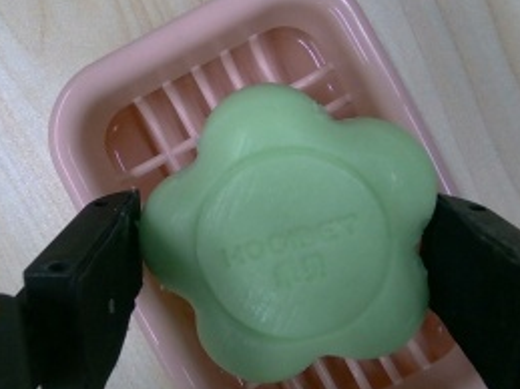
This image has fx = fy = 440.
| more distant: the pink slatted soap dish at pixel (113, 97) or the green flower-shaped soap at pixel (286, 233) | the pink slatted soap dish |
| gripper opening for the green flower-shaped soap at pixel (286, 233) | 5.5 cm |
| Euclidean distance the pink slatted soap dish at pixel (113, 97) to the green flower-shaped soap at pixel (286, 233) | 5.6 cm |
